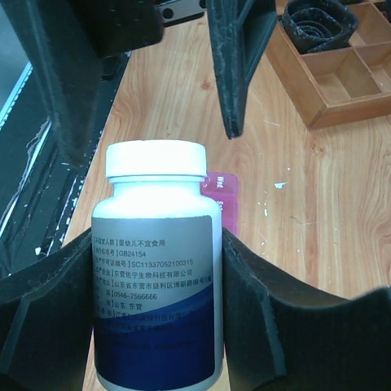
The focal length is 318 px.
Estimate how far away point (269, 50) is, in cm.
47.0
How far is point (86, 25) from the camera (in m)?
0.160
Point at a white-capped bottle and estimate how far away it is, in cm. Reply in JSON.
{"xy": [155, 277], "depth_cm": 9.9}
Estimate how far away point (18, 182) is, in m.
0.351
